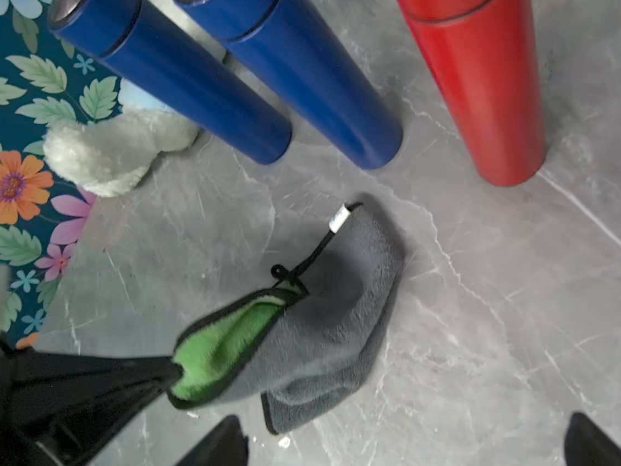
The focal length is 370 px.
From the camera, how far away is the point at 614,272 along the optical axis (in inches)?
9.34

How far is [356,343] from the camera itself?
12.70 inches

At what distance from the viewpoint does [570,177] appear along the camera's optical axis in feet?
0.893

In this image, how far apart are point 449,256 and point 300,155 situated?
22.5 cm

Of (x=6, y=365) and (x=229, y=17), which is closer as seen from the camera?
(x=229, y=17)

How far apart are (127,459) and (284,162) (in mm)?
365

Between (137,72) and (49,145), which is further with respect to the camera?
(49,145)

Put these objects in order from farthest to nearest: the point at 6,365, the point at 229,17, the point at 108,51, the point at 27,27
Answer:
the point at 27,27 → the point at 108,51 → the point at 6,365 → the point at 229,17

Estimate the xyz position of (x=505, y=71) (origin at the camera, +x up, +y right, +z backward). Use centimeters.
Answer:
(8.0, 10.2, -17.6)

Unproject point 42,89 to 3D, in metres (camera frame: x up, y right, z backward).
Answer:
(0.212, -0.408, -0.687)

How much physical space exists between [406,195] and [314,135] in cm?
15.1

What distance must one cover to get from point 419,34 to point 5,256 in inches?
29.49

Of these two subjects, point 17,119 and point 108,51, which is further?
point 17,119

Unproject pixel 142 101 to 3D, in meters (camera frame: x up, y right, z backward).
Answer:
(0.154, -0.200, -0.514)

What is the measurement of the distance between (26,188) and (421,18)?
2.385 feet

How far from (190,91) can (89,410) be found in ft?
0.819

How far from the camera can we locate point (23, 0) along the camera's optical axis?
65.0 cm

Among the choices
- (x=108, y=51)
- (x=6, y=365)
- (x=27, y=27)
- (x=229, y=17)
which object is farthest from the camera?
(x=27, y=27)

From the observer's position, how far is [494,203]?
305mm

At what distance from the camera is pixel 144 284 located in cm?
55.8

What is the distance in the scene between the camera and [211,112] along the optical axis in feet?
1.297

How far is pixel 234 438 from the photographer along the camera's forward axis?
0.302ft

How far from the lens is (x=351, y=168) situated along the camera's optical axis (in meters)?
0.411
